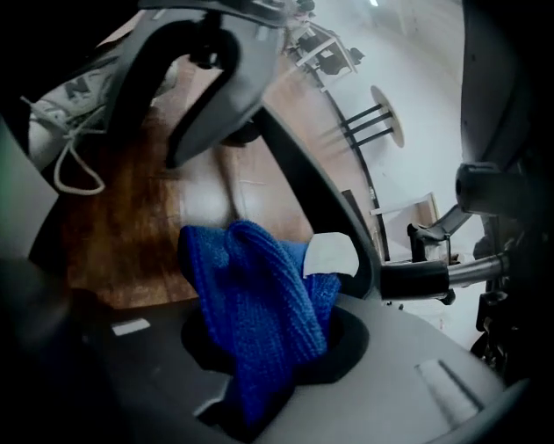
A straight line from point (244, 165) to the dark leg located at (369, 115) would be 2.5m long.
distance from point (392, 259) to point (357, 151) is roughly 2.0m
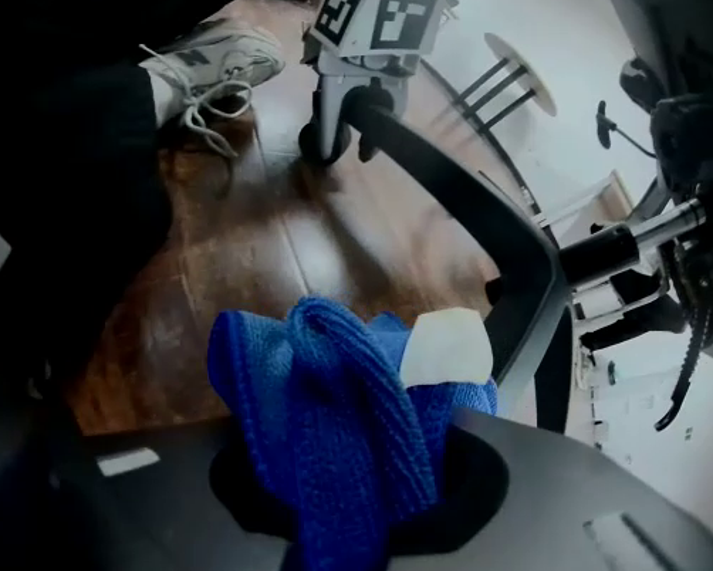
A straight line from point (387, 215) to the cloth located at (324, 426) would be 0.3m long.
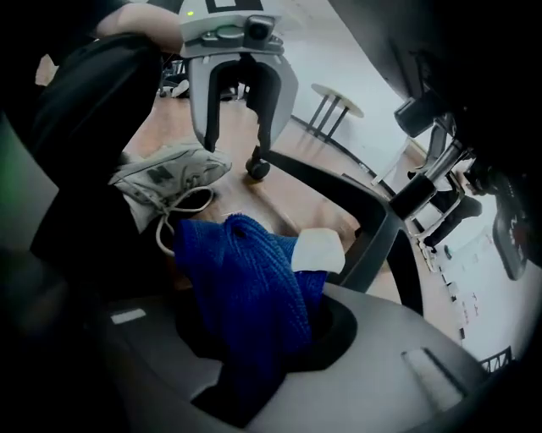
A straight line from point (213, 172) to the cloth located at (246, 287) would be 0.2m long.
